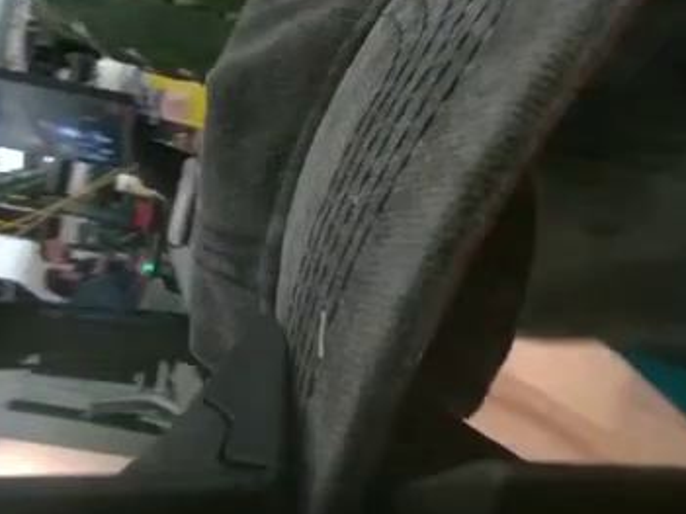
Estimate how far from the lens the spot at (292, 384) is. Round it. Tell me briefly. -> 8 centimeters or so.
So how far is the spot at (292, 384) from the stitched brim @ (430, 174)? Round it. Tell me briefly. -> Roughly 3 centimeters in a straight line.
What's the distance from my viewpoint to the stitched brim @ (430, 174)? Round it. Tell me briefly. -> It's 8 centimeters away.
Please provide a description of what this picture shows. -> A dark grey fabric item with rows of stitching, resembling a cap, is seen close up beside black gripper parts, with a blurred, cluttered workspace and a dark screen in the background at the left.
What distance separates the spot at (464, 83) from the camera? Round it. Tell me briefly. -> I'd say 8 centimeters.
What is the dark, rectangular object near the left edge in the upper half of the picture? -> It appears to be a monitor or similar screen.
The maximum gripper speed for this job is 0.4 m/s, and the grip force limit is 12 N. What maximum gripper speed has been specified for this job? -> 0.4 m/s
